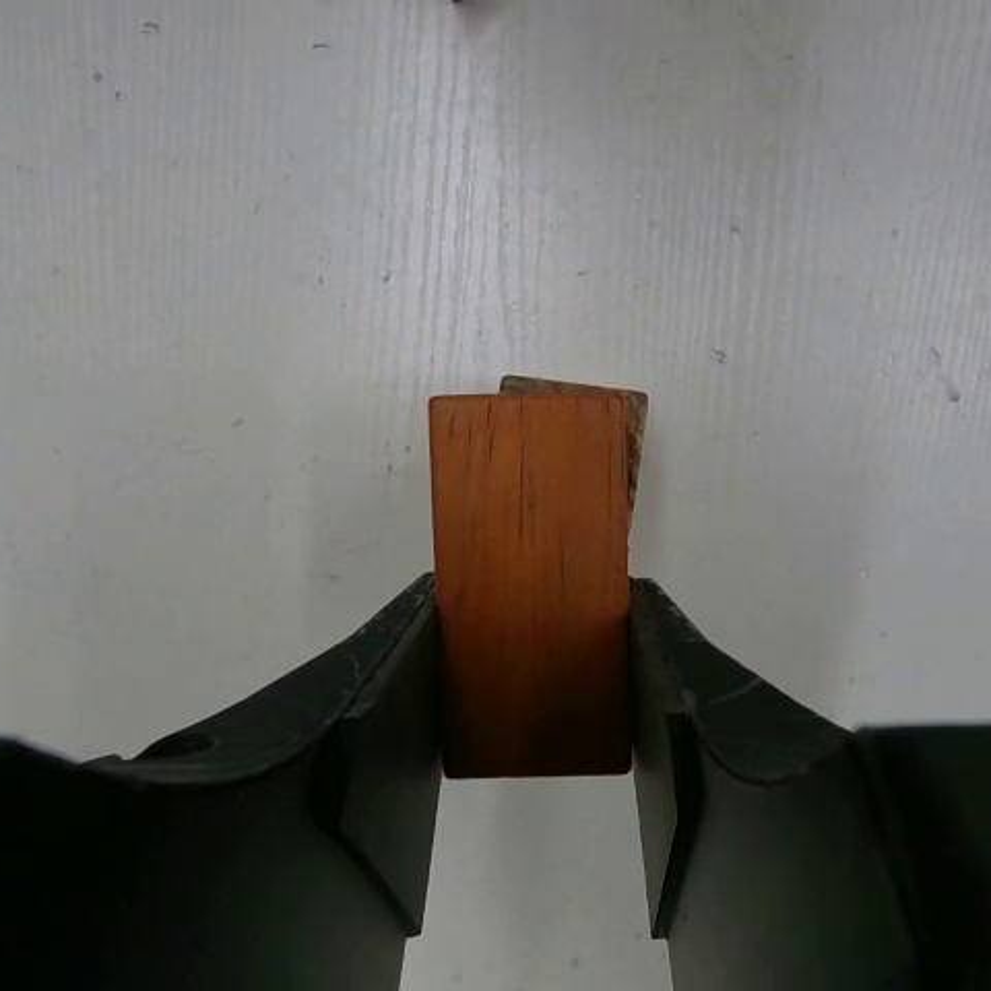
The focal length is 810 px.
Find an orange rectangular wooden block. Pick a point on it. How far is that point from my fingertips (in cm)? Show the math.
Where the fingertips would meet: at (535, 595), depth ≈ 14.9 cm
Orange rectangular wooden block: at (531, 506), depth ≈ 12.3 cm
Ahead = object depth - fingertip depth = 12.3 - 14.9 = -2.6 cm
Right of the fingertips ≈ 0.0 cm
Down from the fingertips ≈ -1.6 cm
Straight-line distance = √(ahead² + right² + down²) = √((-2.6)² + 0.0² + (-1.6)²) = 3.1 cm
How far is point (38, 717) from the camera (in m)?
0.233
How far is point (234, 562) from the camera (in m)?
0.225
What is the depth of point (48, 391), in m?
0.219
